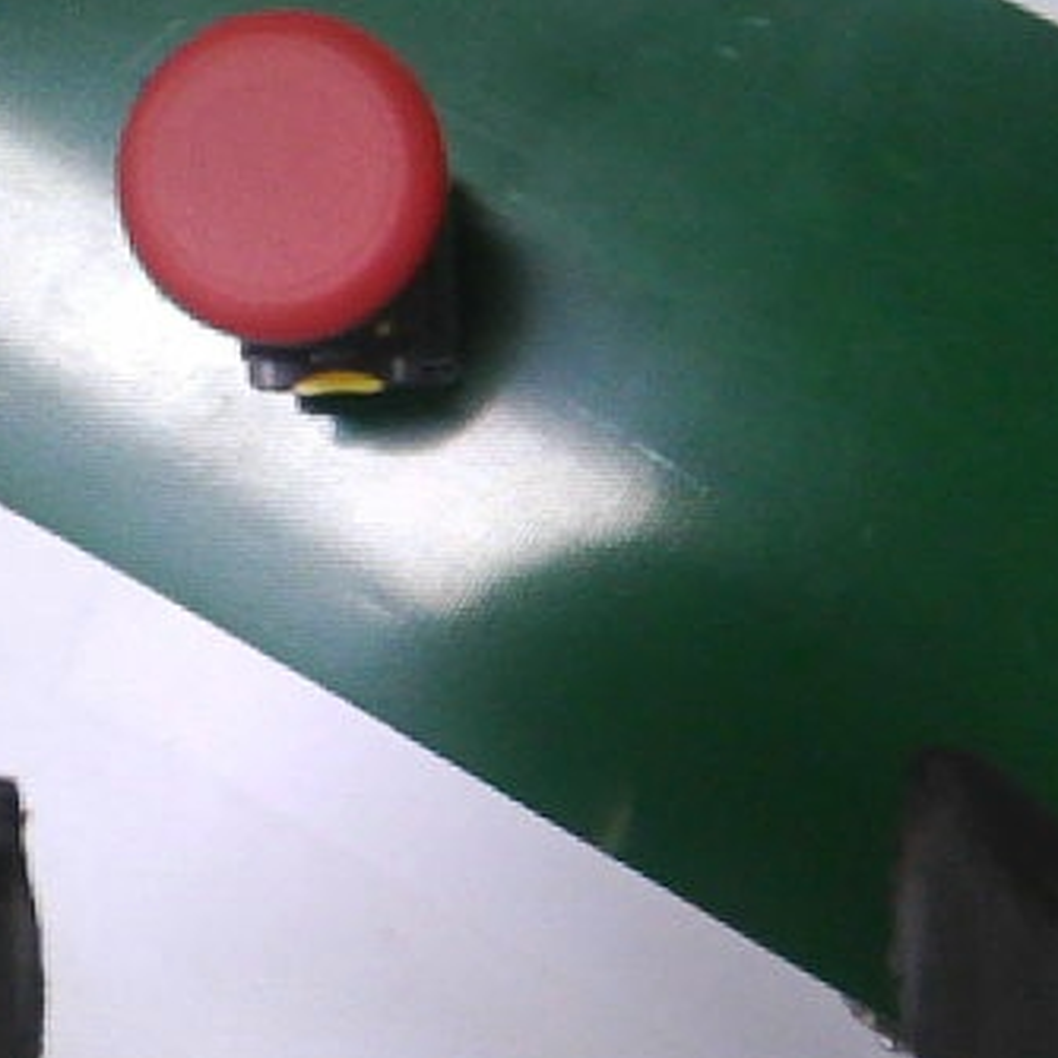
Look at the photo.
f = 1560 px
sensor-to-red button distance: 7 in.
